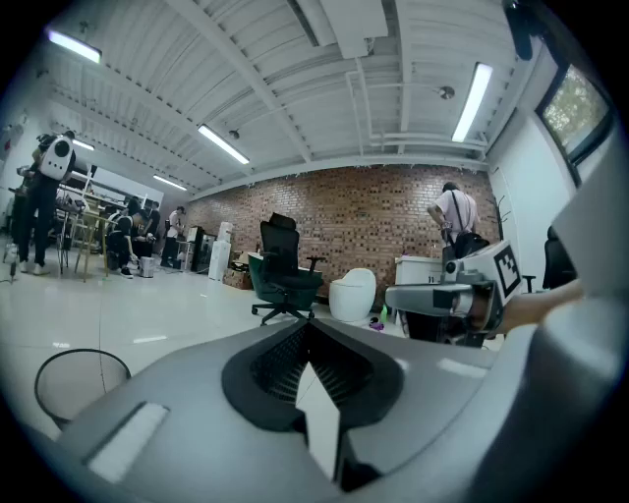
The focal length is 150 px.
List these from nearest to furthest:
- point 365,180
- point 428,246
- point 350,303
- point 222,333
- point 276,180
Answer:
point 222,333 < point 350,303 < point 428,246 < point 365,180 < point 276,180

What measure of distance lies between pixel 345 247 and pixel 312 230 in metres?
0.654

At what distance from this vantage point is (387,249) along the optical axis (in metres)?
2.037

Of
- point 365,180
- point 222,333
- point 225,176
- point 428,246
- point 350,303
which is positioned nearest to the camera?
point 222,333

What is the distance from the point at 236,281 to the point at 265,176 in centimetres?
245.3

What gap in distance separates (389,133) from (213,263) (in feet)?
13.382

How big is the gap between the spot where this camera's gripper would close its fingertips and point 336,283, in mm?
1537

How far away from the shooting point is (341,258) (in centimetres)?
228.6

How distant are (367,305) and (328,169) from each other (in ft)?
7.995

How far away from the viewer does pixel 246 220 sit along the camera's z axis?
323.9 centimetres

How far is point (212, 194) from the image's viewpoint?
4091 millimetres

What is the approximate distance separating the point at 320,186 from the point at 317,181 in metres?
0.140

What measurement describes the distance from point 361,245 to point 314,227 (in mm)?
836

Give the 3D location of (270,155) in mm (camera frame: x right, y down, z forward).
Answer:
(-892, -2141, 3013)

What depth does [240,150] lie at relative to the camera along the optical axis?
2.828 metres

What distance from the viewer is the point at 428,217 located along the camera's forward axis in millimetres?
1861

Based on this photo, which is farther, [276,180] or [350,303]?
[276,180]

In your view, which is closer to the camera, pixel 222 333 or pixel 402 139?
pixel 222 333

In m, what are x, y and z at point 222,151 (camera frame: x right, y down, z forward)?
(-1.965, -2.200, 2.711)

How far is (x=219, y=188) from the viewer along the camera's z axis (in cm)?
396.4

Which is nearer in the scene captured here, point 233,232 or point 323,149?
point 323,149

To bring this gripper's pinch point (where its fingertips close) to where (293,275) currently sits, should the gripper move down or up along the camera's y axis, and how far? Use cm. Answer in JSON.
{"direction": "down", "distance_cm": 24.4}

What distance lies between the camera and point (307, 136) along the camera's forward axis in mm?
2376

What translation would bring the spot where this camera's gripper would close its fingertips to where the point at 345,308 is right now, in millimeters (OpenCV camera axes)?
(380, 601, 1416)

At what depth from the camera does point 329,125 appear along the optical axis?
2.078m

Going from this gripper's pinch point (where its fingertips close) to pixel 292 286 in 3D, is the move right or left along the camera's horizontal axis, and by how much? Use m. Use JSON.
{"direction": "left", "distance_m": 0.145}

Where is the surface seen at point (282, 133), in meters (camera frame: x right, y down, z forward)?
(-0.512, -2.188, 2.354)
